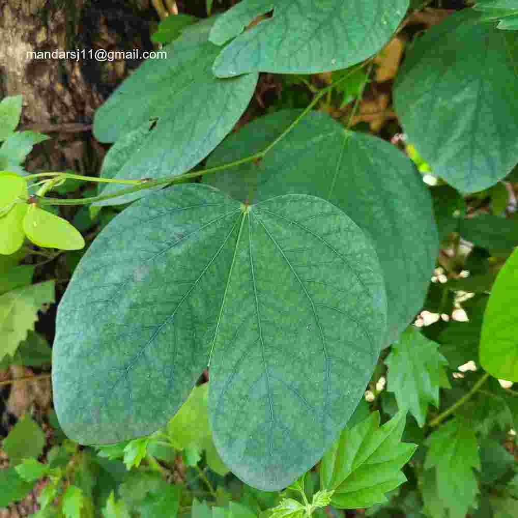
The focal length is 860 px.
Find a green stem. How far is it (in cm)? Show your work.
Position in the image: (204, 172)
Endpoints: (39, 203), (370, 60)
Size in pixels = sqrt((370 - 39)**2 + (203 - 60)**2) = 361 px
Physical size ~ 12.8 cm
Distance = focal length * physical size / size in pixels = 860 * 12.8 / 361 = 30.5 cm
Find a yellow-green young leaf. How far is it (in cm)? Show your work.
Position in the image: (365, 462)
Endpoints: (331, 503), (405, 413)
Size in pixels = sqrt((405 - 331)**2 + (503 - 413)**2) = 117 px
Physical size ~ 3.8 cm
Distance = focal length * physical size / size in pixels = 860 * 3.8 / 117 = 27.9 cm
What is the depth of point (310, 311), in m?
0.28
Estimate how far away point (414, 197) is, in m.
0.33
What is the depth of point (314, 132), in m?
0.34
